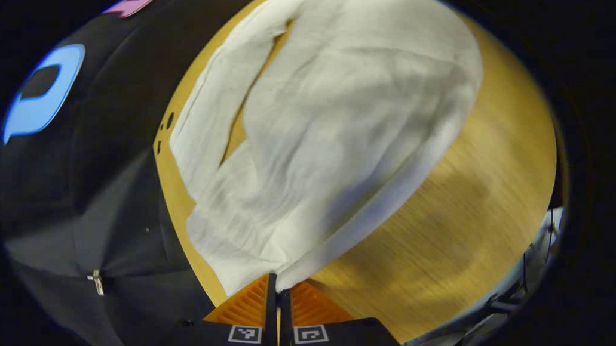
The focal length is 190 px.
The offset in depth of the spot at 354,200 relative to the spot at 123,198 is -28 cm.
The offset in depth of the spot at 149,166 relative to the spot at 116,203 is 12 cm.
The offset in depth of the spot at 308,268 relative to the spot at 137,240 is -29 cm.
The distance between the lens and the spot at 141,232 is 42 cm.
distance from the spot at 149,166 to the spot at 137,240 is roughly 29 cm
